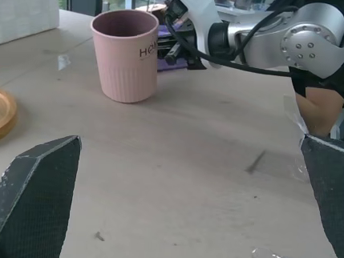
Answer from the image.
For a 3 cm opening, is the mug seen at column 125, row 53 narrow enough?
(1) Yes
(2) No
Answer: 2
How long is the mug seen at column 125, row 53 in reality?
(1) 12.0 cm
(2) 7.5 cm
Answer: 1
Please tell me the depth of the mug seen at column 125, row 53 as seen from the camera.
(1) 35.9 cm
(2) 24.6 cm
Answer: 1
